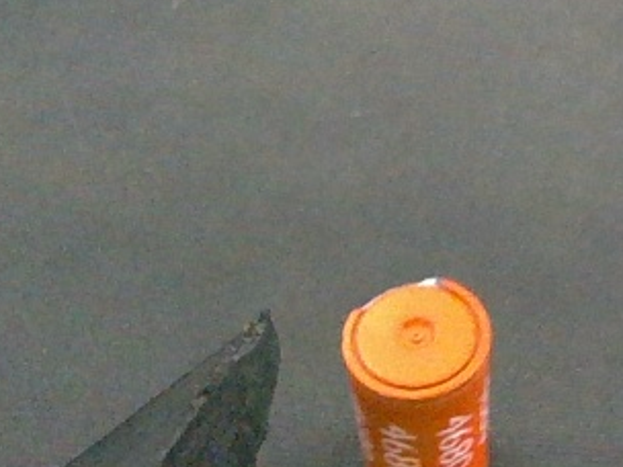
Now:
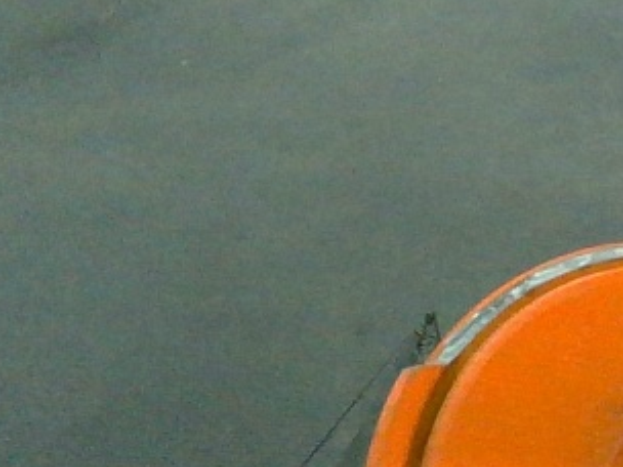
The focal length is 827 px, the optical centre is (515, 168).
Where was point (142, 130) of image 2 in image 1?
[123, 107]
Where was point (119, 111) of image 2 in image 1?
[95, 77]
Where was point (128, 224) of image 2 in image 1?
[104, 265]
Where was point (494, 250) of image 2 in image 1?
[593, 327]
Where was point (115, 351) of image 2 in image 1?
out of view
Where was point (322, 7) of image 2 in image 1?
out of view
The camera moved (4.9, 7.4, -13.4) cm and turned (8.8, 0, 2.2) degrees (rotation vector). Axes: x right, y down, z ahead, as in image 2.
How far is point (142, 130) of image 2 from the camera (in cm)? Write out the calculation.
Match in image 1: (123, 107)
Lens distortion: small
Corrected for the turn = (123, 107) rotated by (-8.8, 0, -2.2) degrees = (123, 249)
Parallax in y = 249 - 130 = 119 px
Pixels from centre = 249 - 168 = 81 px
Depth = (focal length * move down - pixels from centre * move ahead) / parallax = (827 * 7.4 - 81 * (-13.4)) / 119 = (6119.8 - (-1085.4)) / 119 = 7205.2 / 119 = 60.5 cm
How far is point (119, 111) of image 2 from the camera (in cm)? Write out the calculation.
Match in image 1: (95, 77)
Lens distortion: small
Corrected for the turn = (95, 77) rotated by (-8.8, 0, -2.2) degrees = (96, 220)
Parallax in y = 220 - 111 = 109 px
Pixels from centre = 220 - 168 = 52 px
Depth = (focal length * move down - pixels from centre * move ahead) / parallax = (827 * 7.4 - 52 * (-13.4)) / 109 = (6119.8 - (-696.8)) / 109 = 6816.6 / 109 = 62.5 cm
